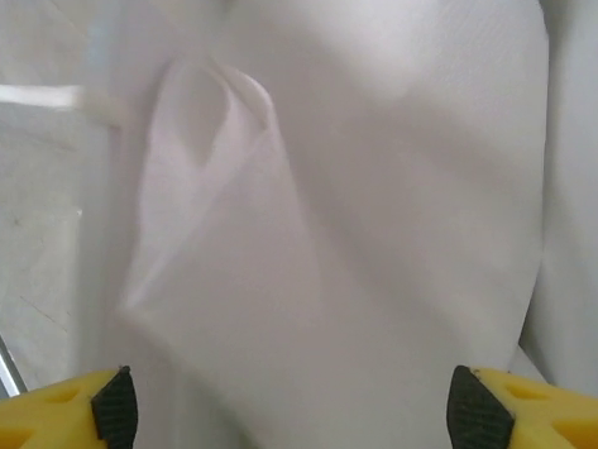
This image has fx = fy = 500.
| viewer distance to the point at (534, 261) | 18.4 centimetres |
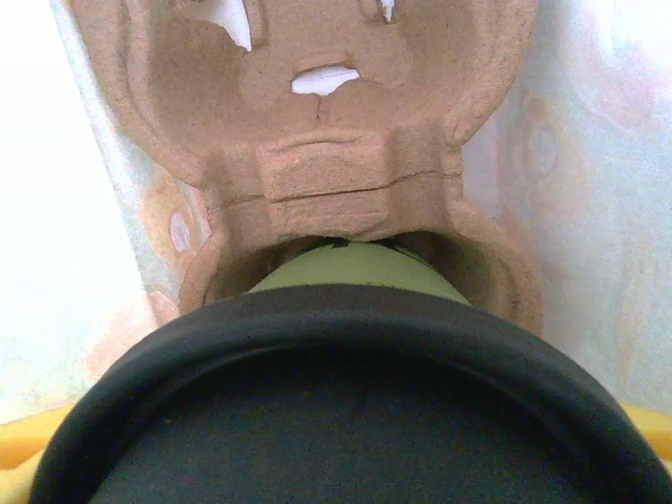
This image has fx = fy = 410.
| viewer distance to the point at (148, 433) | 6.1 centimetres |
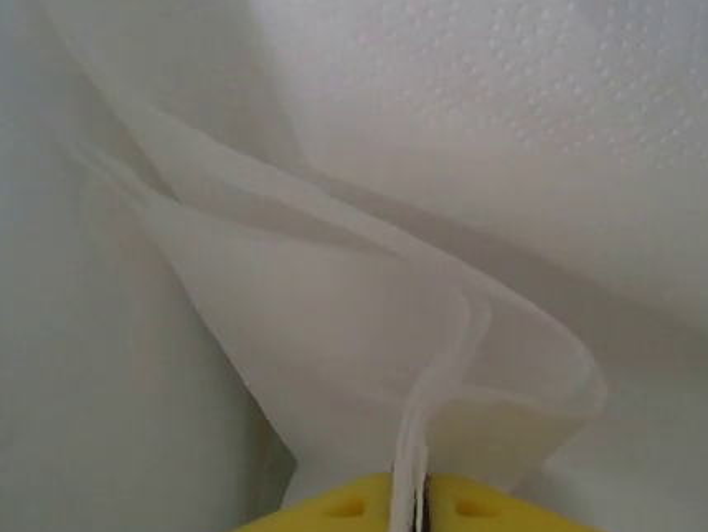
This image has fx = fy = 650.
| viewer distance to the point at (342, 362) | 11.9 centimetres |
